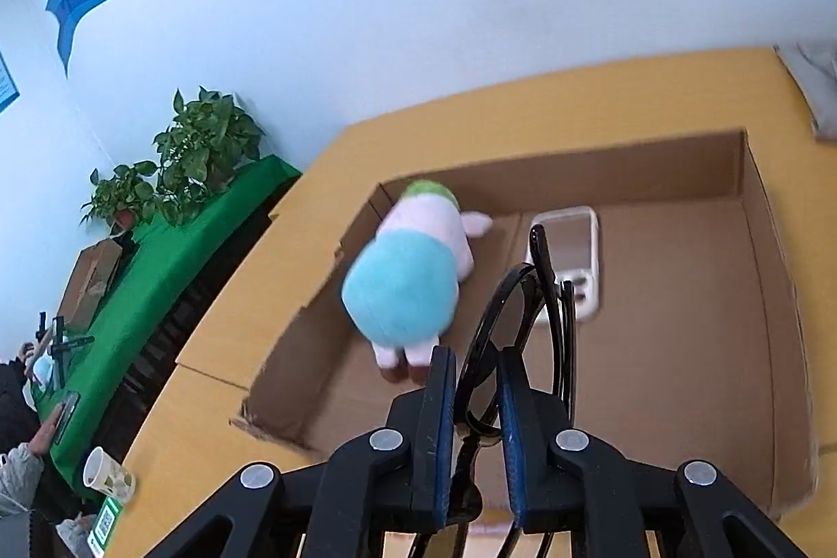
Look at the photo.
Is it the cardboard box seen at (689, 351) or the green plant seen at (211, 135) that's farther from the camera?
The green plant.
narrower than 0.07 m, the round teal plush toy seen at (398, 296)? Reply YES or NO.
NO.
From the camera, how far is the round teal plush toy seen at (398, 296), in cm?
Approx. 34.1 cm.
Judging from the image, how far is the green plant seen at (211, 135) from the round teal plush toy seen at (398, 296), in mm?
Approx. 1060 mm.
